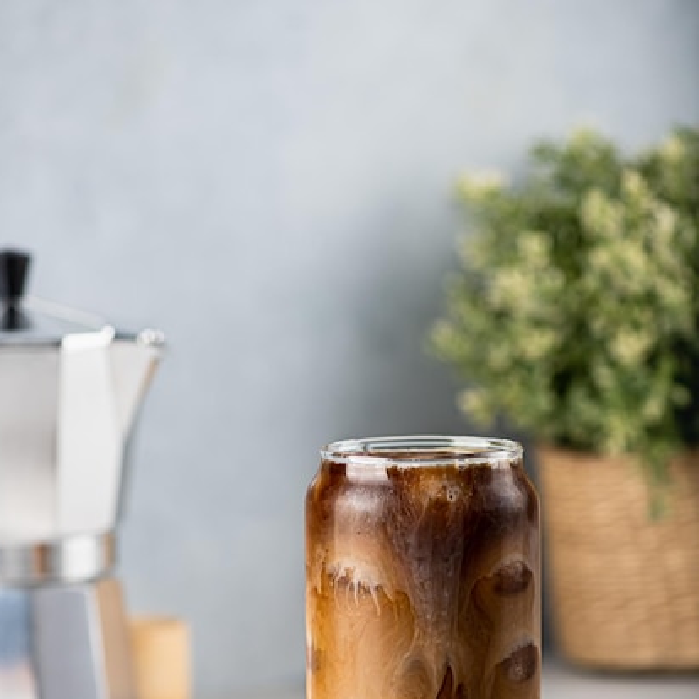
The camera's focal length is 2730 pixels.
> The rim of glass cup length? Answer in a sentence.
It measures roughly 6.5 cm.
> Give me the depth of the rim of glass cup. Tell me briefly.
88.4 cm from the camera.
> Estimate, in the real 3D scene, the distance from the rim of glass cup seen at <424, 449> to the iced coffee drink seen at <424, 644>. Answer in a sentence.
It comes to 7.2 cm.
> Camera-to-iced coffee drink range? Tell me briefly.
84.5 cm or so.
